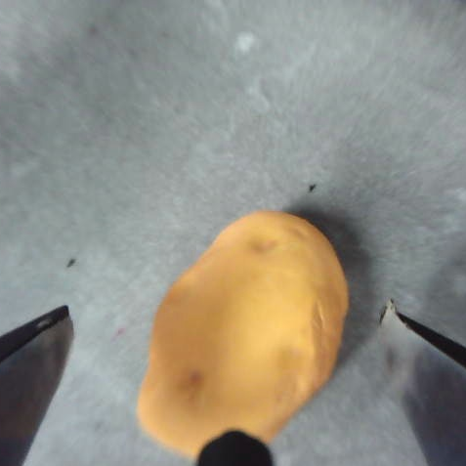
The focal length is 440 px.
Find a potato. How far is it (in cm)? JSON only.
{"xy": [249, 322], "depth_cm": 14.0}
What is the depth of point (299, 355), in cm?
13.8
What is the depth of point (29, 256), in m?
0.225
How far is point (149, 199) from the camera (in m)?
0.214
